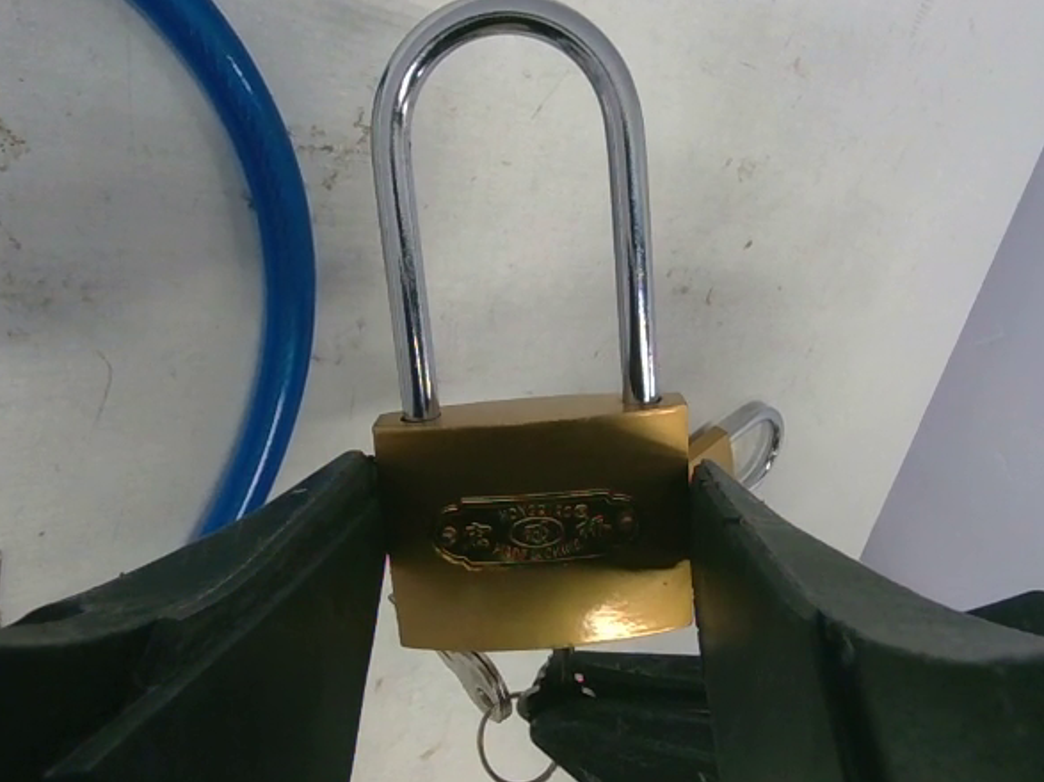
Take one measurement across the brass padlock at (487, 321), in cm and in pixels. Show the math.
Real size: about 4.5 cm
Edge pixels: (393, 323), (651, 318)
Apparent size = sqrt((651 - 393)^2 + (323 - 318)^2) = 258 px
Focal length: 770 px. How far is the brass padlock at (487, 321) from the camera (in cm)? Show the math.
Distance from the camera = focal length * real size / apparent size = 770 * 4.5 / 258 = 13.4 cm
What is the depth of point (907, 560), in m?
0.660
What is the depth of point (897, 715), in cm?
5.6
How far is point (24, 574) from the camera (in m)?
0.189
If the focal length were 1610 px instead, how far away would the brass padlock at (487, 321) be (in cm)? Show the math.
Distance from the camera = focal length * real size / apparent size = 1610 * 4.5 / 258 = 28.1 cm
